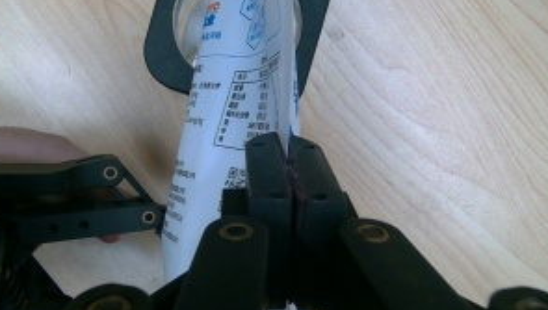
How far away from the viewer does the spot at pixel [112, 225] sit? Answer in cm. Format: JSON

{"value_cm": 14.4}

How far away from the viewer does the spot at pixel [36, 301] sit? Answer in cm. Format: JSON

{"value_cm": 16.1}

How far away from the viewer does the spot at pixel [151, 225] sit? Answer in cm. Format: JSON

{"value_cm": 15.0}

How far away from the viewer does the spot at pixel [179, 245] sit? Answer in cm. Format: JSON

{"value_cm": 14.2}

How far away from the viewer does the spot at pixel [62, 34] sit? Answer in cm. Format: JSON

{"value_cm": 24.5}

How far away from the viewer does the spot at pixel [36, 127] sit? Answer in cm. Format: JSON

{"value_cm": 24.7}

